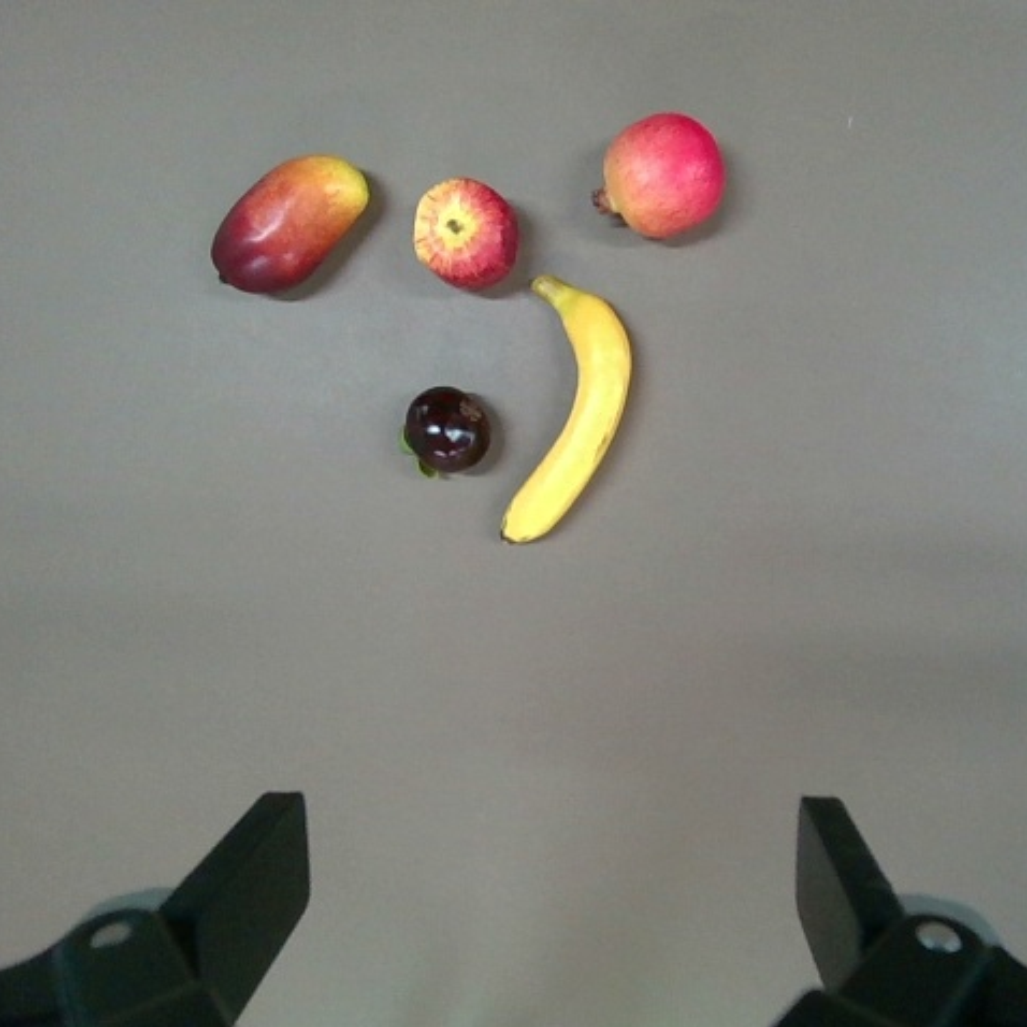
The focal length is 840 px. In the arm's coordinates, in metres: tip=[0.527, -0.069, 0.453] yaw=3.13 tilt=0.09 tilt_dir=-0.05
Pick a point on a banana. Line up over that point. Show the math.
Banana: at (546, 495)
Where the gripper would land: (644, 555)
Gap right in the image ~ -0.067 m
Gap up in the image ~ 0.048 m
Image right, in the arm's axes = (cos(yaw), sin(yaw)) = (cos(3.13), sin(3.13)) = (-1.000, 0.012)
Image up, in the arm's axes = (-sin(yaw), cos(yaw)) = (-0.012, -1.000)
Move = gap right * image right + gap up * image up = -0.067 * (-1.000, 0.012) + 0.048 * (-0.012, -1.000) = (0.066, -0.049) m
Goal = tip + move = (0.527, -0.069) + (0.066, -0.049) = (0.593, -0.118) m
Distance to move = sqrt(0.066**2 + (-0.049)**2) = 0.082 m
Lined up before moving (within 0.02 m)? 0.082 >= 0.02, so no
